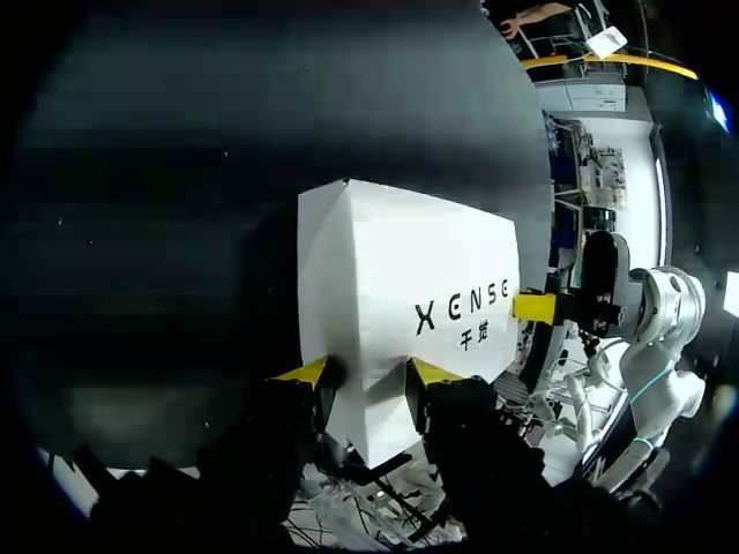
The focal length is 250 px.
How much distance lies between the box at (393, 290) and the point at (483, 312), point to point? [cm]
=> 8.8 centimetres
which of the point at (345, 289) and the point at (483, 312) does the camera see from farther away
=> the point at (483, 312)
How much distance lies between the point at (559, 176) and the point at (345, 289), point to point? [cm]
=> 464.0 centimetres
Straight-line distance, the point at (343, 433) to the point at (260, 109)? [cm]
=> 17.3 centimetres
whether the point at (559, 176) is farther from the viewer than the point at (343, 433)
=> yes
